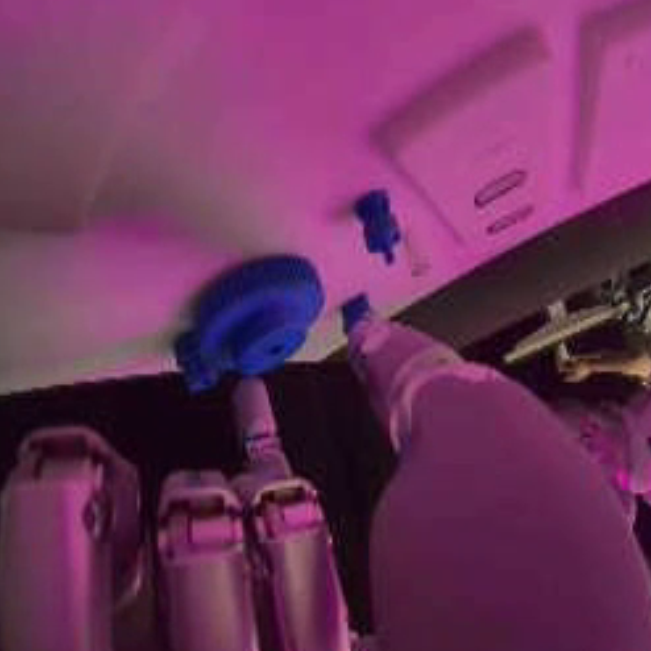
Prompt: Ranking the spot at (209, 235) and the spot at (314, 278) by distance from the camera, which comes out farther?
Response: The spot at (314, 278).

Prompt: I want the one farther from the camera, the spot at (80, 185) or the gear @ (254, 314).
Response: The gear @ (254, 314).

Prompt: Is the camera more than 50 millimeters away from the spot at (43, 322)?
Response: Yes.

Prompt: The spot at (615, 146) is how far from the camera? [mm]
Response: 125 millimeters.

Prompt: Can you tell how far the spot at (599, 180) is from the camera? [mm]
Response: 154 millimeters.

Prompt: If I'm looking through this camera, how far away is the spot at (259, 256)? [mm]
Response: 142 millimeters.

